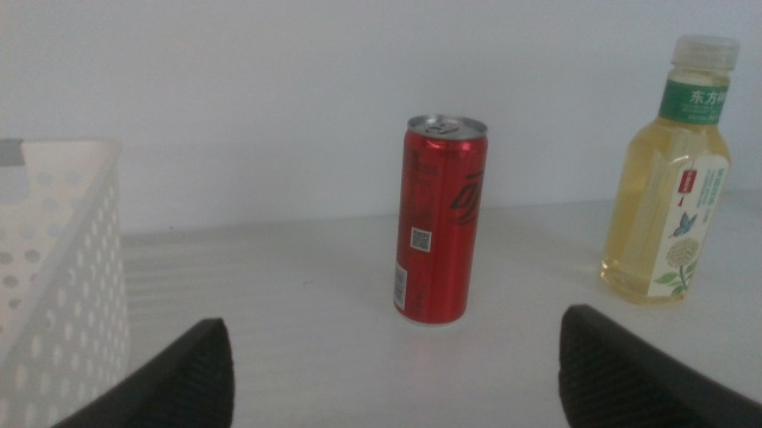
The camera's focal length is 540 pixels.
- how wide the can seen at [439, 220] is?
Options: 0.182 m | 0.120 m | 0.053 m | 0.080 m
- 0.053 m
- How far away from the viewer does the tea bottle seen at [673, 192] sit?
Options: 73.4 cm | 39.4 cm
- 39.4 cm
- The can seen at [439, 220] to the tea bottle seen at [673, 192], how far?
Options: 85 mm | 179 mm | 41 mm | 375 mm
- 179 mm
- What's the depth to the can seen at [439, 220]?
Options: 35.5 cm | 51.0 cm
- 35.5 cm
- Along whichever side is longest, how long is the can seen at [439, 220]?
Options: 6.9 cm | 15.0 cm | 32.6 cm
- 15.0 cm
